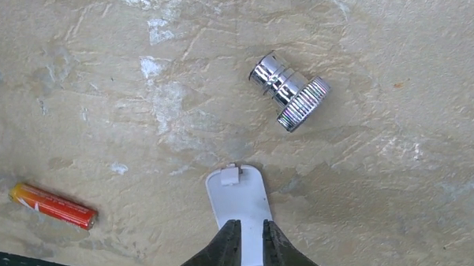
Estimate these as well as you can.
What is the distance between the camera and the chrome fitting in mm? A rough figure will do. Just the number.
124
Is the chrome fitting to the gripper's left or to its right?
right
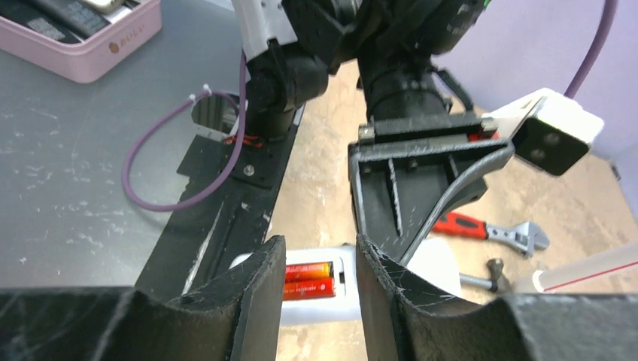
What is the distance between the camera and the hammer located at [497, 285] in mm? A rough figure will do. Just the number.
439
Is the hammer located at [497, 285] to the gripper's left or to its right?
right
